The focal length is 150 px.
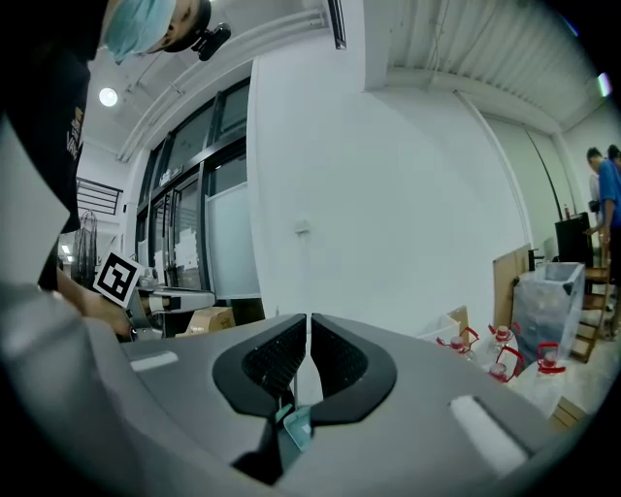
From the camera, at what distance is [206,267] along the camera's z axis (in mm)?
1477

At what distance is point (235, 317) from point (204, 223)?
3.862ft

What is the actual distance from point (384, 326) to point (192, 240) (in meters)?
2.192

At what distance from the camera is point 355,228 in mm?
868

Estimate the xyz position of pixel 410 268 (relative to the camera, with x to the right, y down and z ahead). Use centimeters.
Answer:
(59.4, 14.2, 77.6)

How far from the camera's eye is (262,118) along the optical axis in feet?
3.655

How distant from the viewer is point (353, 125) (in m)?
0.910

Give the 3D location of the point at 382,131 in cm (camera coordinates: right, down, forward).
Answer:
(52.4, -83.3, 86.0)

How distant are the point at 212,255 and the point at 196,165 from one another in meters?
1.331

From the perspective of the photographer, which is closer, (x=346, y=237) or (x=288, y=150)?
(x=346, y=237)

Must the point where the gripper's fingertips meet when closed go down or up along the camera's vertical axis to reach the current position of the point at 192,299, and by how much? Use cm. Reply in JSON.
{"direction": "down", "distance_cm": 3.3}

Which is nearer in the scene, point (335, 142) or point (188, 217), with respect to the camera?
point (335, 142)

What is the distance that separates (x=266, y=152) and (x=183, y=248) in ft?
5.476

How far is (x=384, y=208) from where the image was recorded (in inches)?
32.89

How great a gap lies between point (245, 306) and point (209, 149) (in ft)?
6.836

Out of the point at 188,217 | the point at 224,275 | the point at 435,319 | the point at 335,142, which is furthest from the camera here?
the point at 188,217

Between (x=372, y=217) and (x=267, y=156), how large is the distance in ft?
3.041

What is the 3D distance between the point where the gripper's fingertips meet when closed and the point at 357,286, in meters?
0.811

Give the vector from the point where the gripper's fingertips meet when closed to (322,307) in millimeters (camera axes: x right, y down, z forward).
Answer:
(77, 339, 770)

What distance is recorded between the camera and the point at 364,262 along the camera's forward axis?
84.3 cm

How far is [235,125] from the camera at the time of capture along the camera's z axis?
170.6 centimetres

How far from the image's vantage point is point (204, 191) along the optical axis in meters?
1.581

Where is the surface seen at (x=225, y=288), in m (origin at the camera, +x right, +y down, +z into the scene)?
(-0.946, 0.487, 1.451)

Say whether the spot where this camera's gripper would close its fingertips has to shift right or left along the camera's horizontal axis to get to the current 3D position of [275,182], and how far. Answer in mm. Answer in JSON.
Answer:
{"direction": "left", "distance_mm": 260}

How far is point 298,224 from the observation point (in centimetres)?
93.7

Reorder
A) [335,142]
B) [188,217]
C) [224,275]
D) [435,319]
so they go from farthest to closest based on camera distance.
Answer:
[188,217]
[224,275]
[335,142]
[435,319]

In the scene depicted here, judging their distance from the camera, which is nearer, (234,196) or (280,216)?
(280,216)
